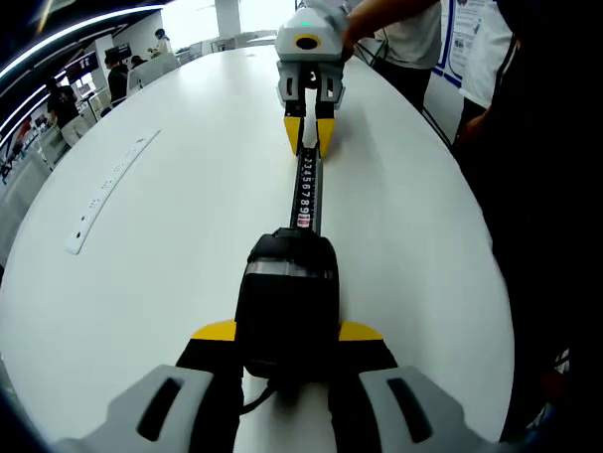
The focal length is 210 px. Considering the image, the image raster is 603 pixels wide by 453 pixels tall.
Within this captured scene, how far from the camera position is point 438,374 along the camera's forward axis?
115 mm

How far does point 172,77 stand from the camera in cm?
70.7

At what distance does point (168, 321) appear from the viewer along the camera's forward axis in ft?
0.455

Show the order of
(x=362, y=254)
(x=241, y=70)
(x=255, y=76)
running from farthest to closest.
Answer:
1. (x=241, y=70)
2. (x=255, y=76)
3. (x=362, y=254)

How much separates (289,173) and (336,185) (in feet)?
0.184

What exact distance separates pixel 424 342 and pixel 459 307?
5.4 cm

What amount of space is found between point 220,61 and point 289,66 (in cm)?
104.1

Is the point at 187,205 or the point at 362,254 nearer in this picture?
the point at 362,254

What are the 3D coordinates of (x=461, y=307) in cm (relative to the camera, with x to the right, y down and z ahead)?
(15.5, 7.8, 14.8)

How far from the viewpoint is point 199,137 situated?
295 mm

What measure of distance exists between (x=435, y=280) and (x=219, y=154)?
0.991 feet

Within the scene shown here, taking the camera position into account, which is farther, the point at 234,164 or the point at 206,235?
the point at 234,164

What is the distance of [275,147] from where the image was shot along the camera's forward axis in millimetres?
271

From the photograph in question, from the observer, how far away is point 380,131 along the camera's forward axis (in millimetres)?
312

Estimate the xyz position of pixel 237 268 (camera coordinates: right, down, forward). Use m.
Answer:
(-0.054, 0.036, 0.171)

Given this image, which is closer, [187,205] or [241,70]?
[187,205]

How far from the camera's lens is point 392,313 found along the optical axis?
0.494 feet

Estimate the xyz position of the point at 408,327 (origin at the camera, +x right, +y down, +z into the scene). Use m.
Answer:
(0.089, 0.083, 0.143)

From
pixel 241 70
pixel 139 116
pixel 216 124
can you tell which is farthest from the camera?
pixel 241 70

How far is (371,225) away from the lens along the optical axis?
0.200 metres

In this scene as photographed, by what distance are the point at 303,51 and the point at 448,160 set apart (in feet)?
0.926

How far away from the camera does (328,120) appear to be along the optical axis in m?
0.227

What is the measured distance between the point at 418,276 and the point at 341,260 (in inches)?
3.02
